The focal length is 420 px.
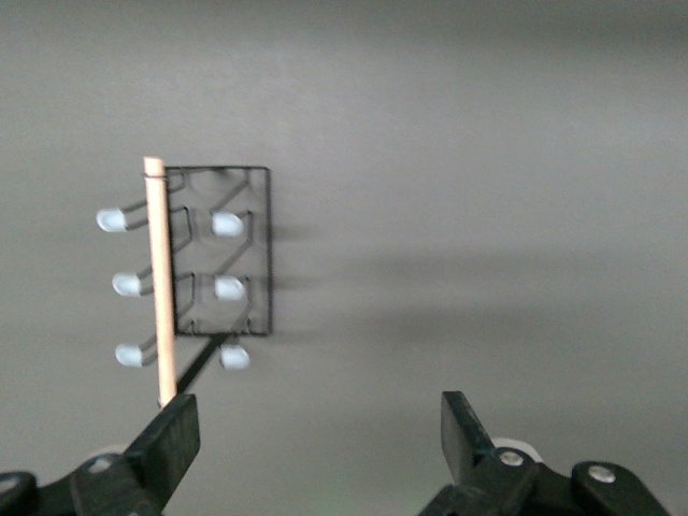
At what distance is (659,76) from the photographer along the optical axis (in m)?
0.50

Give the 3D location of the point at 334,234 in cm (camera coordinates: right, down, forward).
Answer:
(-1.6, -3.6, 54.1)

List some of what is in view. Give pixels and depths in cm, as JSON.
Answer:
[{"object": "rack", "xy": [220, 253], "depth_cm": 54.8}]

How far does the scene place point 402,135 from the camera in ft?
1.68

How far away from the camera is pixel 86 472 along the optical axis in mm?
102

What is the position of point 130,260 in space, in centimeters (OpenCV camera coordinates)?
(-28.8, -0.3, 55.1)

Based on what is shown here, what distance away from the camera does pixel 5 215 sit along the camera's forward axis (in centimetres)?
53.7

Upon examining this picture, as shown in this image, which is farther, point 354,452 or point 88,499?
point 354,452

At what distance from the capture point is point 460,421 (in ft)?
0.41

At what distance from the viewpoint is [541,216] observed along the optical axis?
53.5 centimetres

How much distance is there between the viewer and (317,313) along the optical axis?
56.6 centimetres

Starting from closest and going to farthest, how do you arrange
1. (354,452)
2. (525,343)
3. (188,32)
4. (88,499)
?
(88,499)
(188,32)
(525,343)
(354,452)

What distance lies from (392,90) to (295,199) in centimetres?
17.8

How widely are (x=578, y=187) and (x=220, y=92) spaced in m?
0.46

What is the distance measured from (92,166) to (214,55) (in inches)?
8.18

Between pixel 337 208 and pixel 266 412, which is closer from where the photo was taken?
pixel 337 208

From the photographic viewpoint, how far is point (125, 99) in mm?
505

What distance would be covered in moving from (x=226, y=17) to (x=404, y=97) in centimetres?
22.9
